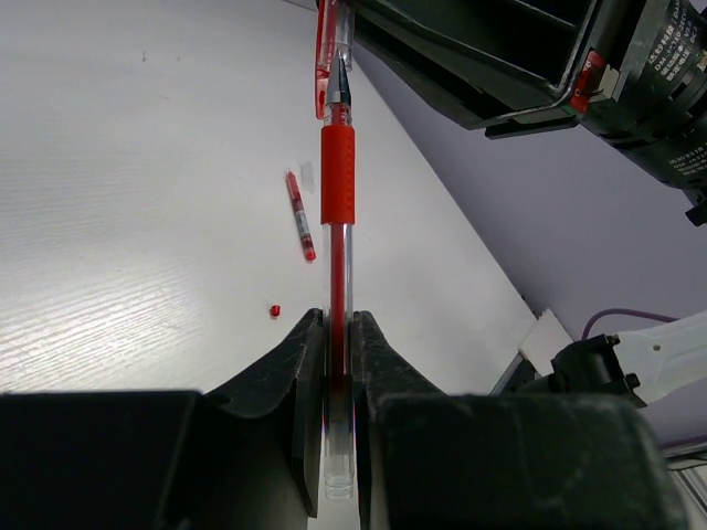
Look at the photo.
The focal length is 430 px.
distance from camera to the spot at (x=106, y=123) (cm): 37
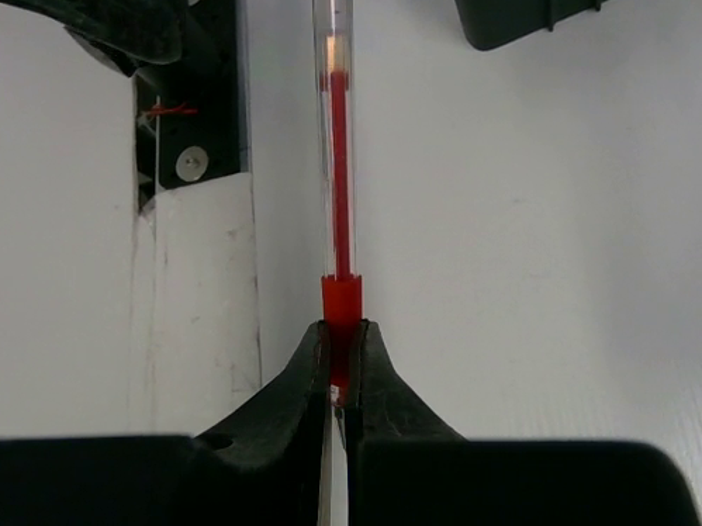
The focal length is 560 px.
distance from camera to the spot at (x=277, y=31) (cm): 46
